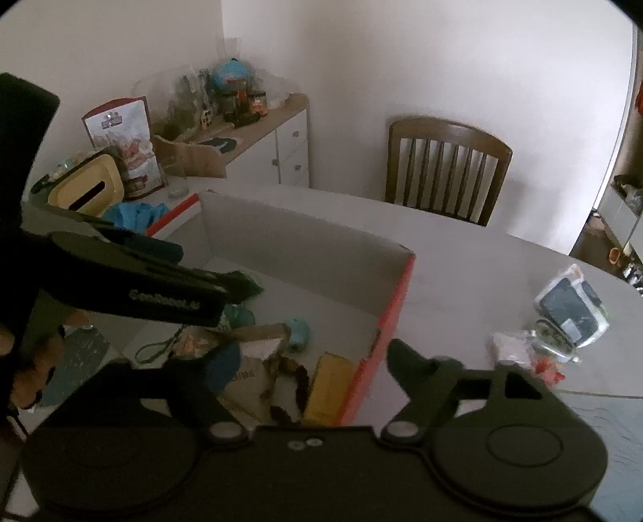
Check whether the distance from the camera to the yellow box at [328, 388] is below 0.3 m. yep
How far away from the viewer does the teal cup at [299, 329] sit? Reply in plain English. About 0.306 m from the camera.
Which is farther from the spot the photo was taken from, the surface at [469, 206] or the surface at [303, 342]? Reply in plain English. Farther: the surface at [469, 206]
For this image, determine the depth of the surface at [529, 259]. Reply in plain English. Close to 0.406 m.
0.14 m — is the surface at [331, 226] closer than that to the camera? nope
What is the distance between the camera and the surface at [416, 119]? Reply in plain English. Depth: 0.864 m.
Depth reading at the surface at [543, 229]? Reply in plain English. It's roughly 1.016 m from the lens.
